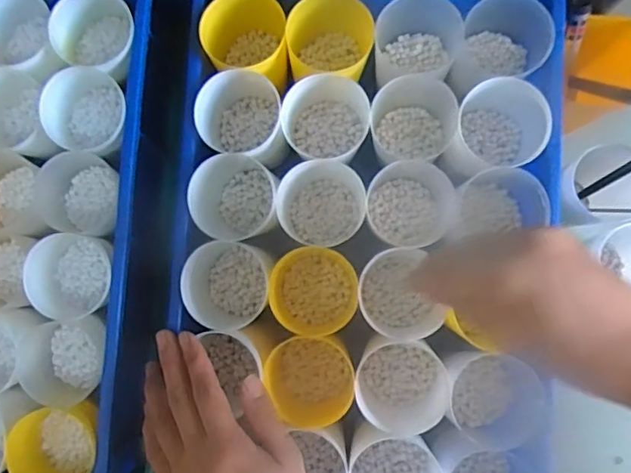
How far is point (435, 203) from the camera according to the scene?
446 millimetres

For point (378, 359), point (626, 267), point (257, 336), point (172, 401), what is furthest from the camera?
point (626, 267)

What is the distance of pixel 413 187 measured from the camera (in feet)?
1.48

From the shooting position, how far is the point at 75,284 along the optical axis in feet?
1.39

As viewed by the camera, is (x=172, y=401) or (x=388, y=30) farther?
(x=388, y=30)

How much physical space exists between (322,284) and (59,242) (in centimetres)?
21.1

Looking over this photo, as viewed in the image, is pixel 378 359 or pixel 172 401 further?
pixel 378 359

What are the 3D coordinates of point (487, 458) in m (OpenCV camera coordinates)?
(0.130, 0.168, 0.426)

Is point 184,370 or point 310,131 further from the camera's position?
point 310,131

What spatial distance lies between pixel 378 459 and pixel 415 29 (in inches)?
13.41

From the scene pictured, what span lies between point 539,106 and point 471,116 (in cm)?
6.3

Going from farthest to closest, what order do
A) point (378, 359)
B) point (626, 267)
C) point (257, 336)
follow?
point (626, 267)
point (378, 359)
point (257, 336)

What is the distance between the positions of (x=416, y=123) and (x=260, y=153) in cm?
13.5

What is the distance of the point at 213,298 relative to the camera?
0.43 meters

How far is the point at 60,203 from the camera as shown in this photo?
43.3 cm

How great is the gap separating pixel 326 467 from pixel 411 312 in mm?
135

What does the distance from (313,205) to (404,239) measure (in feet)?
0.26

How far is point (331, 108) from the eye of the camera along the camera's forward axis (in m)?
0.45

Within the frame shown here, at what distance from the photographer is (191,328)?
1.259 feet

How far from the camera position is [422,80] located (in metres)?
0.40

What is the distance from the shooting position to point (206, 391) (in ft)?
1.16

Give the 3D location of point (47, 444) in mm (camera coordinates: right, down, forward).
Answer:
(-210, 163, 417)

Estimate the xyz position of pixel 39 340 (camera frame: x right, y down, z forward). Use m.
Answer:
(-0.209, 0.079, 0.403)
